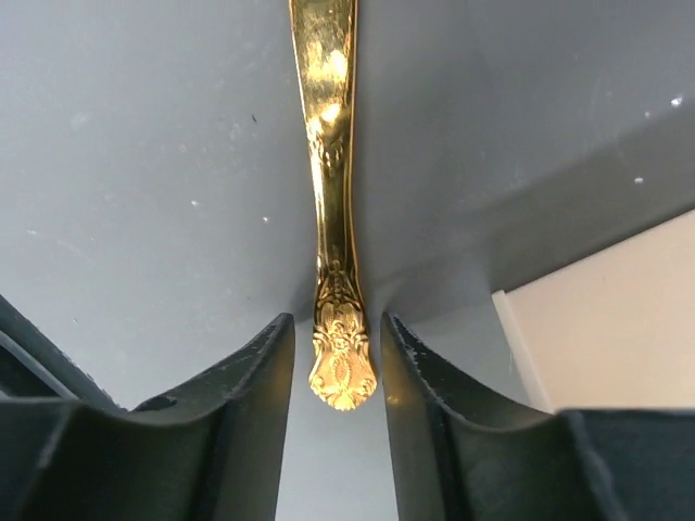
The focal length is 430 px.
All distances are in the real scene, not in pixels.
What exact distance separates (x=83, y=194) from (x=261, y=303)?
6.8 centimetres

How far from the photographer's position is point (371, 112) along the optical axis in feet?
0.386

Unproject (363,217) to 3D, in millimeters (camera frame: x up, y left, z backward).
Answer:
(14, -5, -133)

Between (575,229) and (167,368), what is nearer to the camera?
(575,229)

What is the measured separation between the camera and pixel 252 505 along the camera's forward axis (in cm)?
8.2

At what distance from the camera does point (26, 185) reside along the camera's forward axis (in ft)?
0.450

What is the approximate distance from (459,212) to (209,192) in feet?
0.256

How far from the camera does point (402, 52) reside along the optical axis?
110 mm

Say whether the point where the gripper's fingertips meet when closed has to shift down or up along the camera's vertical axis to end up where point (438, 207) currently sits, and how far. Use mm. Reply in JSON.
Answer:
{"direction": "up", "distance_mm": 37}

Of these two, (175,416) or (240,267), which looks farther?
(240,267)

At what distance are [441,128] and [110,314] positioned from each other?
0.446 ft

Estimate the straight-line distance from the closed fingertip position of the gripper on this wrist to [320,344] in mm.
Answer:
10

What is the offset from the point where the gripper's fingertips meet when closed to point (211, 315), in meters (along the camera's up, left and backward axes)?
(0.001, 0.046, -0.007)

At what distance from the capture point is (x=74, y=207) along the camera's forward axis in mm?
140

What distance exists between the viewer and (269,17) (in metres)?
0.109

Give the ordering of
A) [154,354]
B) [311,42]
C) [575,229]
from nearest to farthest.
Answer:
[311,42], [575,229], [154,354]

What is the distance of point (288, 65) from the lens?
114 millimetres

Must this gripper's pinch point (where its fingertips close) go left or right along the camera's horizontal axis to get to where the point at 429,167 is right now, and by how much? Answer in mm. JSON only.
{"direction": "right", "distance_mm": 28}

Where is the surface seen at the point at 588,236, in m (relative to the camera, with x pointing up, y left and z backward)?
(0.009, -0.074, -0.130)

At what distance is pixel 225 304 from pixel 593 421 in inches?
5.34

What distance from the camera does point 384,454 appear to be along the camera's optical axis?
18.4 cm

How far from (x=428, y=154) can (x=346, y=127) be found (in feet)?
0.081

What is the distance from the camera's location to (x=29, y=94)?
4.85 inches

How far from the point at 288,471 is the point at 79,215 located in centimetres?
13.9

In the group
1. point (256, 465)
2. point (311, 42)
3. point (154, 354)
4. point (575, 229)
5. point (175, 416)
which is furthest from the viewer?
point (154, 354)

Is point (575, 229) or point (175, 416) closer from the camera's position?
point (175, 416)

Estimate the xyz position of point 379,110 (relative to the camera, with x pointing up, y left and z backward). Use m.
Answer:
(0.043, -0.009, -0.117)
